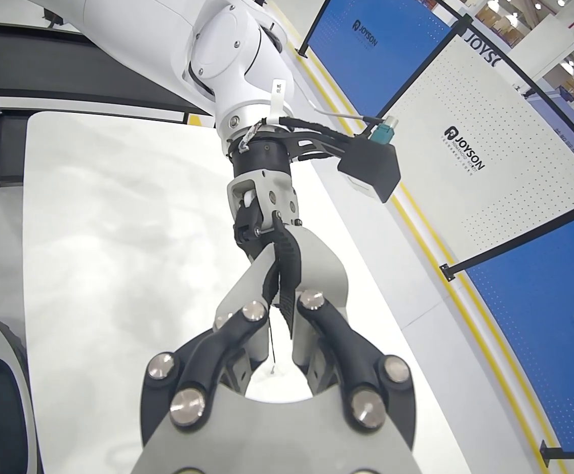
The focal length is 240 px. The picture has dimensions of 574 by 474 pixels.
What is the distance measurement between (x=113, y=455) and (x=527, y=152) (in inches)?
65.78

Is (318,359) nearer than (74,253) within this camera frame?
Yes

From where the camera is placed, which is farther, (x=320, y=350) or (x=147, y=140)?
(x=147, y=140)

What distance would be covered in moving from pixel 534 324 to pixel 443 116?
128.1 cm

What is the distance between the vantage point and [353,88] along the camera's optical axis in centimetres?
160.9

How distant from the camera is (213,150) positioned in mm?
488

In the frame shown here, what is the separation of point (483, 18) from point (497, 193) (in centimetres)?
414.6

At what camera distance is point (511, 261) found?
132.7 cm

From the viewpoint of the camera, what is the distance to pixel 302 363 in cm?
9.5

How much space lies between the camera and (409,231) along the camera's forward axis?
1.746 meters

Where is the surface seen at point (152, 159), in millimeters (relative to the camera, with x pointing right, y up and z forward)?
(-230, 129, 415)

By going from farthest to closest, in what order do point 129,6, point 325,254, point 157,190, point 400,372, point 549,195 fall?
point 549,195
point 157,190
point 129,6
point 325,254
point 400,372

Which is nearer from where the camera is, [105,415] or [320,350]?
[320,350]

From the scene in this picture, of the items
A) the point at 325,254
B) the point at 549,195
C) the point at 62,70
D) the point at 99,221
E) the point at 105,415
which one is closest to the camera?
the point at 325,254

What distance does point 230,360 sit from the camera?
7.4 cm

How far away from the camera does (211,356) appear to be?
0.070 metres

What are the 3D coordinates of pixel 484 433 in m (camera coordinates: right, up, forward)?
(1.173, -1.169, 1.415)

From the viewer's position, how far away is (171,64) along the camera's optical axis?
8.09 inches

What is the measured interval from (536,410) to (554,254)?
118.9cm

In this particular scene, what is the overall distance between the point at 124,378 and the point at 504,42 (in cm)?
521.2

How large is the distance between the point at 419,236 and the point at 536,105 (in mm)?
913

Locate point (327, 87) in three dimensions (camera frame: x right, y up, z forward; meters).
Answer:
(0.301, 1.116, 1.809)

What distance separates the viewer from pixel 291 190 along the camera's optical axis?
0.774 ft
